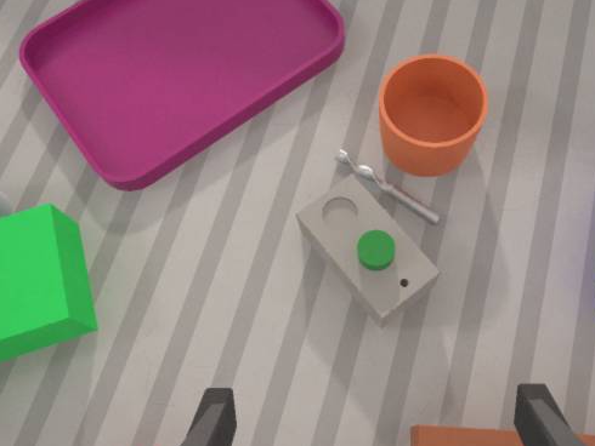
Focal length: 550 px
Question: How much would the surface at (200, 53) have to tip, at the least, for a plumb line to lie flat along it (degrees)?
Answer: 90

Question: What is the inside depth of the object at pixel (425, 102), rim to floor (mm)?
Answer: 44

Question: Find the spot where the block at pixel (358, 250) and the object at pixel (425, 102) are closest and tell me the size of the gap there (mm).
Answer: 38

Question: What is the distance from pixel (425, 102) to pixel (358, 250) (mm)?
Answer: 153

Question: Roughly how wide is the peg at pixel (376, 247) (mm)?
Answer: 25

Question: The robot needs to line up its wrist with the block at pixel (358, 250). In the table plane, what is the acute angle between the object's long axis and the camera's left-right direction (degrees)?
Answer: 53

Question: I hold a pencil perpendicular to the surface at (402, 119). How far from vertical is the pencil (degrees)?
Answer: 0

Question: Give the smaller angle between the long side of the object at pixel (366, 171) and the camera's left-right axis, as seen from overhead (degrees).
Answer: 40

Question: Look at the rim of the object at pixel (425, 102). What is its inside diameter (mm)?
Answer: 70

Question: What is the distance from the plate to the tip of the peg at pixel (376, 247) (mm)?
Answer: 12

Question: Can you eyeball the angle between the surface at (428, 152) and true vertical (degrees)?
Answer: 1

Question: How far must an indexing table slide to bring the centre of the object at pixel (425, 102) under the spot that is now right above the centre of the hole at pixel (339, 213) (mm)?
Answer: 104

